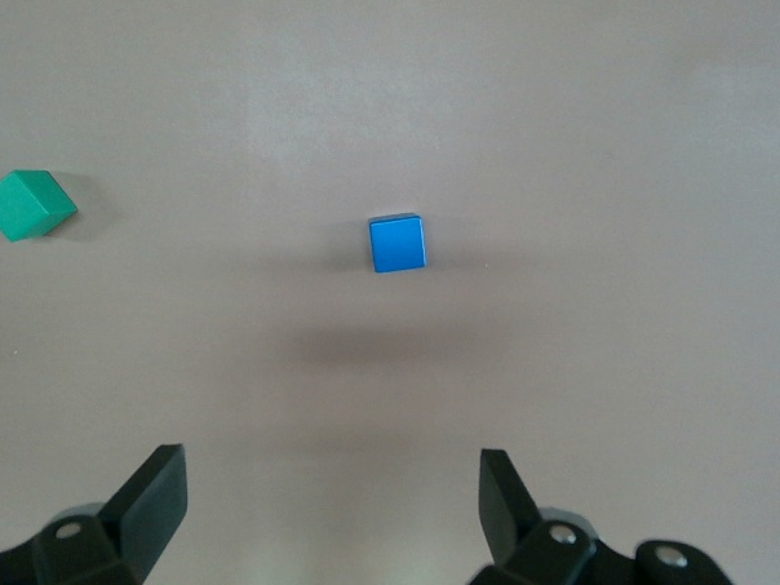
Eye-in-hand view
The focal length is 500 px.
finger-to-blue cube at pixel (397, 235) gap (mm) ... 331
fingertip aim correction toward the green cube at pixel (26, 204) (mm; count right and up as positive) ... (-305, 92)
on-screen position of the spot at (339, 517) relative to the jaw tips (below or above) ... below
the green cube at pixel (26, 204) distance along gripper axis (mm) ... 311
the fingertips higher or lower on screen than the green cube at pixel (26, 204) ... lower
